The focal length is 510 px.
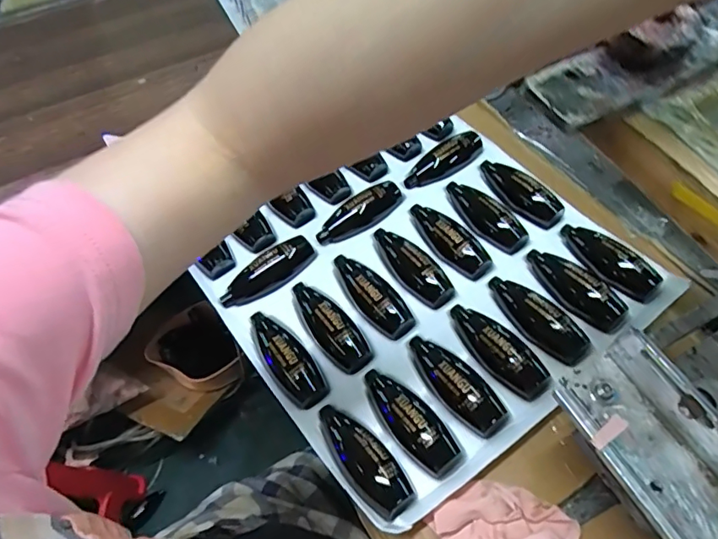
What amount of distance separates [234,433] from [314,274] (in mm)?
914

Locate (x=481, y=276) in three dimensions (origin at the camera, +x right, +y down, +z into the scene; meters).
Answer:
(0.120, 0.007, 0.505)

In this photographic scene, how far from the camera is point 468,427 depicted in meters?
0.428

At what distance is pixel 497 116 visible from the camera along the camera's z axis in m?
0.641

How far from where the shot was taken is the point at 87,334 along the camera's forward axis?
0.604 feet

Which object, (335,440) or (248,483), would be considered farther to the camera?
(248,483)

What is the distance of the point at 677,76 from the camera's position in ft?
0.667

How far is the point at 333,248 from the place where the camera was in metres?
0.530

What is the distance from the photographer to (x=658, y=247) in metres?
0.533

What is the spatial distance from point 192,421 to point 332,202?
2.505 feet

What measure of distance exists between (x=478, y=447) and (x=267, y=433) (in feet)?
3.224

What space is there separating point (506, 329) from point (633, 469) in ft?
0.670

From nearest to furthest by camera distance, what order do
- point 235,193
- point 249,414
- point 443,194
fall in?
point 235,193 < point 443,194 < point 249,414

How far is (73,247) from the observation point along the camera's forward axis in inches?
6.98

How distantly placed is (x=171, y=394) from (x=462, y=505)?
37.84 inches

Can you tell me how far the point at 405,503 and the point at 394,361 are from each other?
121 millimetres

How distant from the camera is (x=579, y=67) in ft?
0.682

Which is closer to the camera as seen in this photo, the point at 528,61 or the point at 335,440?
the point at 528,61

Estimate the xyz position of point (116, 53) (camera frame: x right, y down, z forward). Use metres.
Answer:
(-0.417, -0.371, 0.882)

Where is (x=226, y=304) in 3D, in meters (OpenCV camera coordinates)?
(-0.130, 0.034, 0.504)

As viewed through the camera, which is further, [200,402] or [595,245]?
[200,402]

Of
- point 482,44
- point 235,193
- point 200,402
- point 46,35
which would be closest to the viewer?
point 482,44

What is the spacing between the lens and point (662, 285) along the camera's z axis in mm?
480
